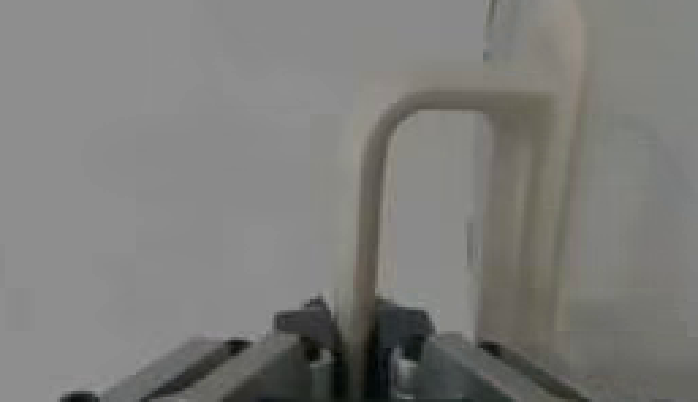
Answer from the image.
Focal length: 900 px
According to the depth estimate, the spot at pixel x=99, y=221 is 25.6 in from the camera.
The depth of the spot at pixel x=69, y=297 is 26.7 in.
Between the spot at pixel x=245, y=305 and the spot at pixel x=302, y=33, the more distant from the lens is the spot at pixel x=245, y=305.
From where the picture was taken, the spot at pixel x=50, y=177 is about 25.0 in away.
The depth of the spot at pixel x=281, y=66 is 23.1 in.
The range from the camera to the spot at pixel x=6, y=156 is 24.6 in.
